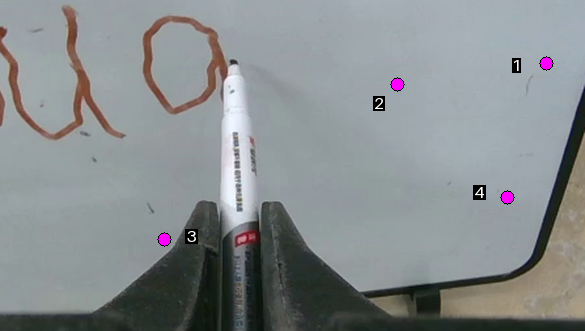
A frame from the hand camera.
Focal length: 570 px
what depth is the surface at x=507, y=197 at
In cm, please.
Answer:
27.3 cm
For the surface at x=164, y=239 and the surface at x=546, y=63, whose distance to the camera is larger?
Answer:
the surface at x=164, y=239
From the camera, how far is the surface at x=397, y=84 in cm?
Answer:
22.4 cm
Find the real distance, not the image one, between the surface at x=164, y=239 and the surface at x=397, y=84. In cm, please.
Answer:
12.7 cm
